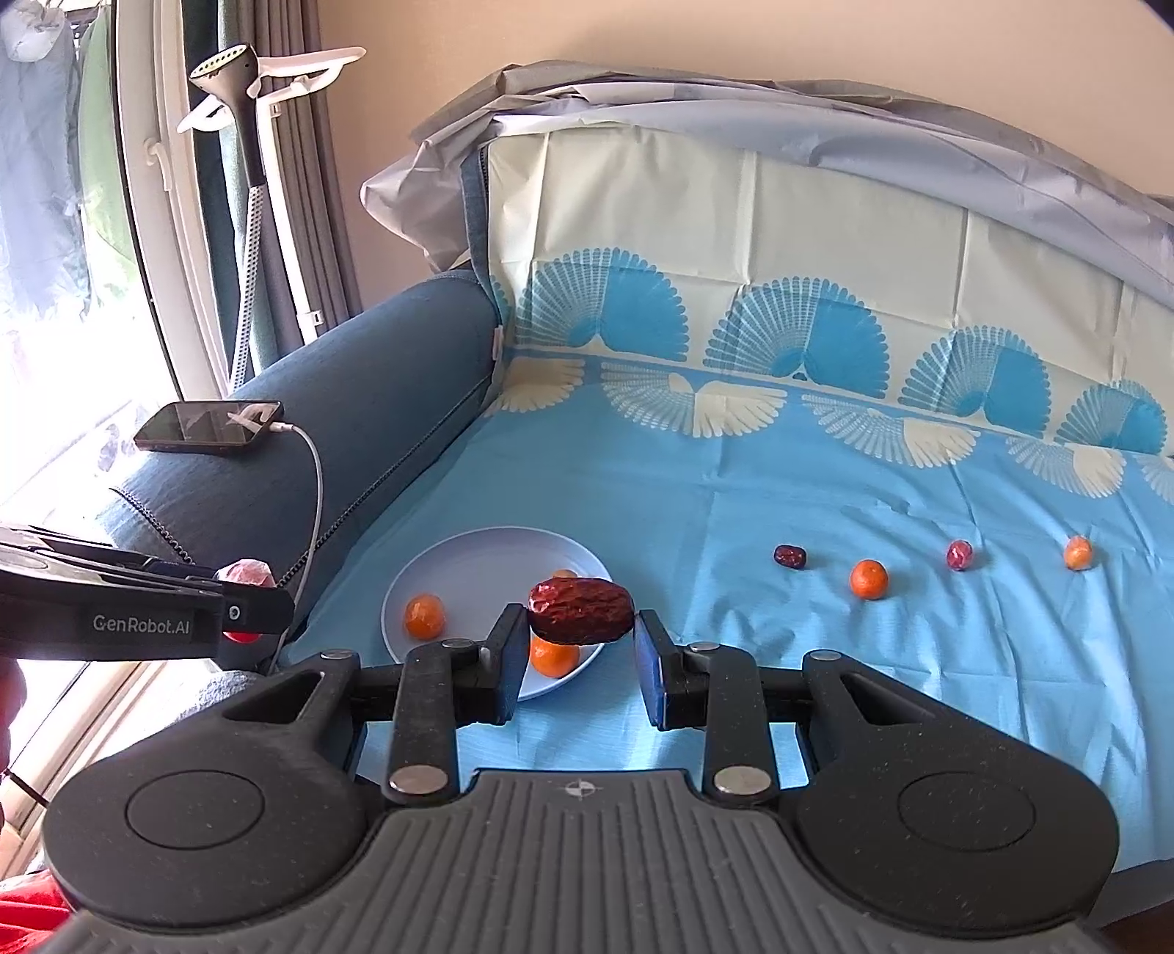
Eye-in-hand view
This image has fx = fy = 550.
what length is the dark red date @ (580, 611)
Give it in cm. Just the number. 2.7
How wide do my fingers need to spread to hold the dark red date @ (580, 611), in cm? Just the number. 1.8
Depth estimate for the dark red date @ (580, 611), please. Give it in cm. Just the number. 13.9
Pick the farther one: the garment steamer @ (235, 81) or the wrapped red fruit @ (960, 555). garment steamer
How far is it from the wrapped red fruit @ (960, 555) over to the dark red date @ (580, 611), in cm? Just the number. 51.0
